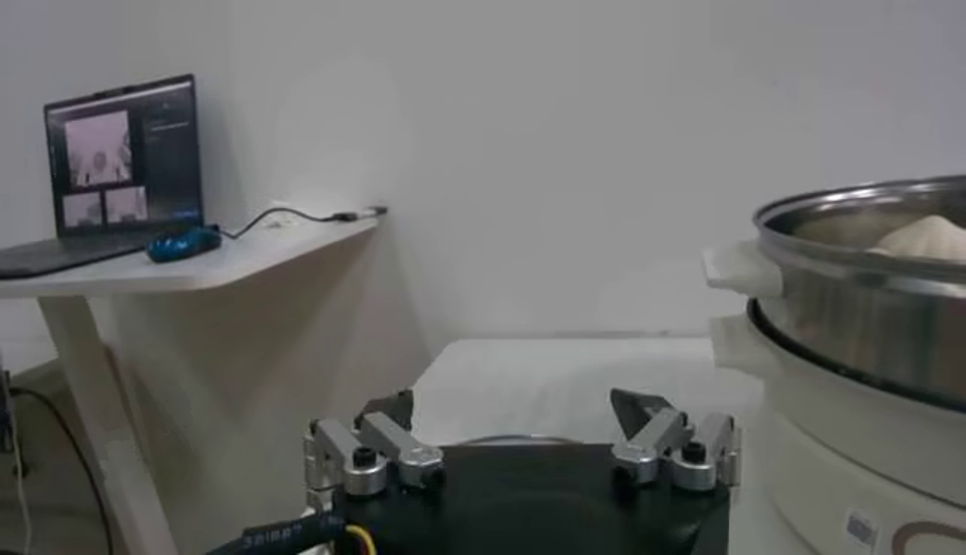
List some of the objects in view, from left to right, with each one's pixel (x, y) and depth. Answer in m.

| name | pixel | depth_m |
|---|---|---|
| black laptop | [126, 166] | 0.861 |
| blue computer mouse | [186, 243] | 0.571 |
| white electric steamer pot | [859, 353] | 0.263 |
| white steamed bun | [936, 237] | 0.366 |

